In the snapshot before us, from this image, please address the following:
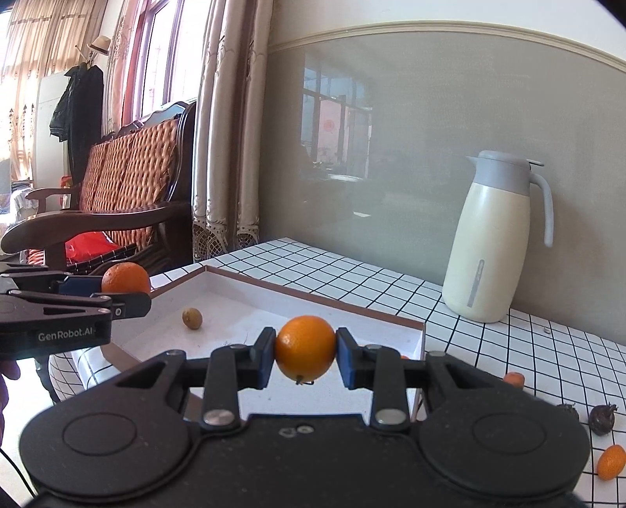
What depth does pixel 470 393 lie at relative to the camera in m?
0.06

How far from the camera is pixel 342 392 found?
0.906 feet

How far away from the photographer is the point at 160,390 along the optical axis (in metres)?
0.06

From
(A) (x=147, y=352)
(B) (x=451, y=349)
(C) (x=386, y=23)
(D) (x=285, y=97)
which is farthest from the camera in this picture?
(D) (x=285, y=97)

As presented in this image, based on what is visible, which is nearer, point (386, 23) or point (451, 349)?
point (451, 349)

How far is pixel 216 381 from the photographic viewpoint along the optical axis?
0.07 metres

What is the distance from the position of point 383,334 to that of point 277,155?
0.59 m

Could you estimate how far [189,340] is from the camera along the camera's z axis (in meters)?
0.33

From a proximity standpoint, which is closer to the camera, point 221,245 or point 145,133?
point 221,245

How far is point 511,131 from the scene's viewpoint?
1.322 feet

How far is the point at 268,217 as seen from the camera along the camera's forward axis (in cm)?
81.9

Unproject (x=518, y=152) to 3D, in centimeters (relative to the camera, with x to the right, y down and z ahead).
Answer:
(39.8, -21.2, 40.7)

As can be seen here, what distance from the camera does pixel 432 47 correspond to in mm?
439

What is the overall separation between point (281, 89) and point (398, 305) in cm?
63.1

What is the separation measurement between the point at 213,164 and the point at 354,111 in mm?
375

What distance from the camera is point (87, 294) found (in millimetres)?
184

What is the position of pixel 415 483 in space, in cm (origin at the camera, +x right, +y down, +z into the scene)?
(1.9, 3.8, 3.8)

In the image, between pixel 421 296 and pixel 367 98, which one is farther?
pixel 367 98

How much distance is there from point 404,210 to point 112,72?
212.0 centimetres

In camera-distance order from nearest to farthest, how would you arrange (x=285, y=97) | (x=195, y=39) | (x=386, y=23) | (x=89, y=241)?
(x=386, y=23), (x=285, y=97), (x=89, y=241), (x=195, y=39)

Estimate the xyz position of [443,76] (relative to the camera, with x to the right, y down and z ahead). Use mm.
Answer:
(278, -383, 450)

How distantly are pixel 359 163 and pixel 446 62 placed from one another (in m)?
0.31

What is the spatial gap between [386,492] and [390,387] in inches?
1.40
